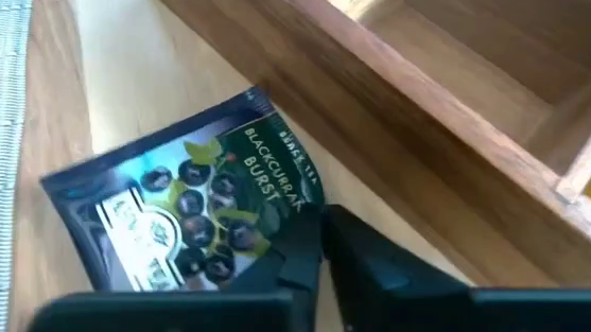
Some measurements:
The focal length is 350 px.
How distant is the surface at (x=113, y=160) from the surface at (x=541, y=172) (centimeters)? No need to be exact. ~11 cm
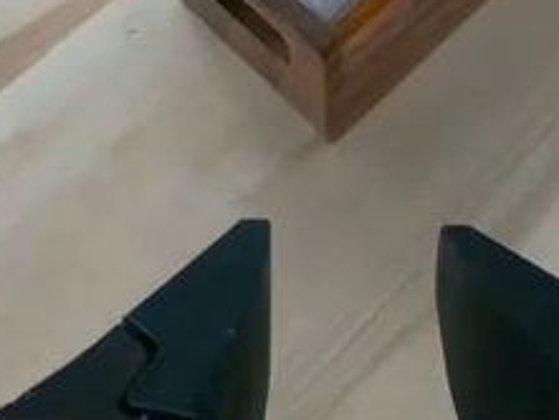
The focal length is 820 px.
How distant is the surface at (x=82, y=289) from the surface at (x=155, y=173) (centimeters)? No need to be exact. ~4 cm
